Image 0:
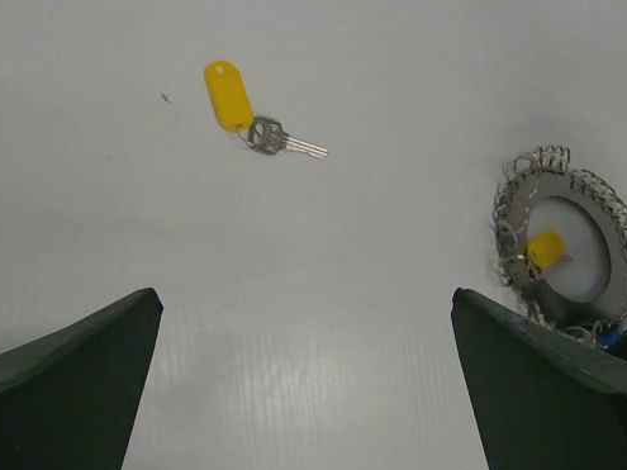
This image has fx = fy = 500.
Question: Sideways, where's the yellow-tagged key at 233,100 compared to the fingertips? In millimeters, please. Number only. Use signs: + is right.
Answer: -45

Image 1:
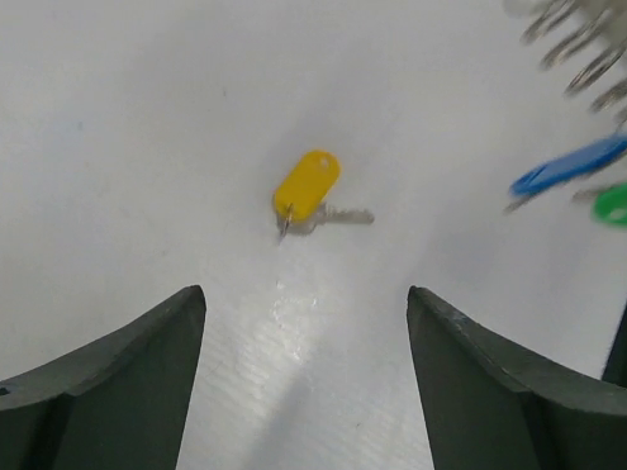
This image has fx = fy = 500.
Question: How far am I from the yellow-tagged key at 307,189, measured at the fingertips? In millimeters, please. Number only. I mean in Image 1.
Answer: 109

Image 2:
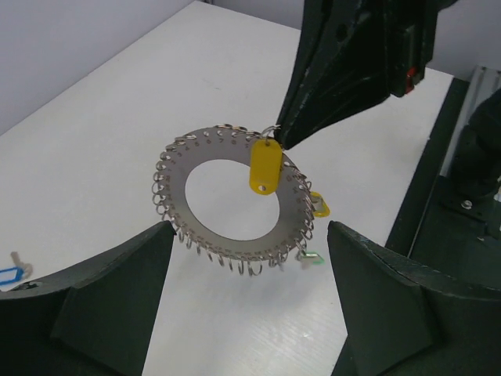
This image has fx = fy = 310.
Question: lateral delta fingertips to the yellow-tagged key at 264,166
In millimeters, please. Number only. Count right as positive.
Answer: +11

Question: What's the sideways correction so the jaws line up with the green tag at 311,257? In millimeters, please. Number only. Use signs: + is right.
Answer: +85

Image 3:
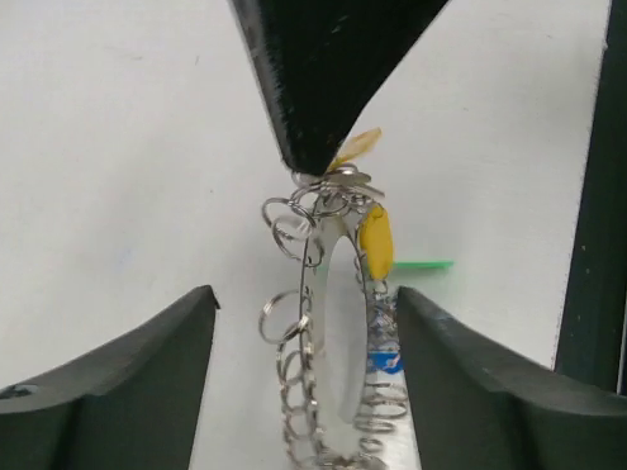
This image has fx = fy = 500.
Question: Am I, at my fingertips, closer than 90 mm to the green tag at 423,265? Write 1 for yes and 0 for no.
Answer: 0

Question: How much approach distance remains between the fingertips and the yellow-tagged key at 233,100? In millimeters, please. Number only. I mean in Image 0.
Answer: 176

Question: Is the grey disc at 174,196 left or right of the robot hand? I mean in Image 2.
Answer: left

